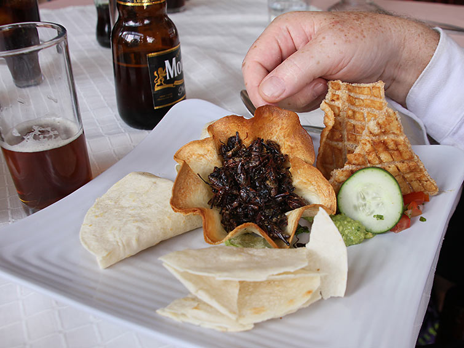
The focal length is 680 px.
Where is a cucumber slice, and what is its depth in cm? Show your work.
Location: (372, 199)
Edges: (347, 179), (398, 221)
Apparent span = sqrt((398 - 347)^2 + (221 - 179)^2) = 66 px
True span ≈ 4.7 cm
Distance = focal length * true span / apparent span = 680 * 4.7 / 66 = 48.4 cm
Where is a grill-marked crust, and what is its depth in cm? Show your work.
Location: (367, 138)
Edges: (325, 98), (434, 193)
Apparent span = sqrt((434 - 325)^2 + (193 - 98)^2) = 145 px
True span ≈ 11.2 cm
Distance = focal length * true span / apparent span = 680 * 11.2 / 145 = 52.5 cm
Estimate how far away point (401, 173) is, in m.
0.503
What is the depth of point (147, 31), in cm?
55.5
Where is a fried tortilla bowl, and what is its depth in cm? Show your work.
Location: (249, 132)
Edges: (174, 185), (314, 159)
Apparent span = sqrt((314 - 174)^2 + (185 - 159)^2) = 142 px
True span ≈ 10.5 cm
Distance = focal length * true span / apparent span = 680 * 10.5 / 142 = 50.3 cm
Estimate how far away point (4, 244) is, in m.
0.435
